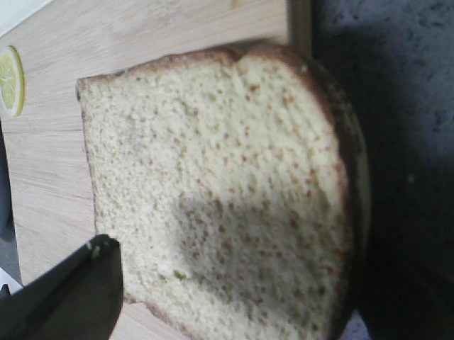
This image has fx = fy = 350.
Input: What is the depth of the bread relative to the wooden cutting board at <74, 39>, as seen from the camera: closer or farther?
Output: closer
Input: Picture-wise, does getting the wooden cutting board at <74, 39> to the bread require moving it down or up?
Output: down
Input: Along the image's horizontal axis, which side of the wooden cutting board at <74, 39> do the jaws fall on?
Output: right
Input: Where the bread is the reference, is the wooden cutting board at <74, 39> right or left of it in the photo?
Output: left
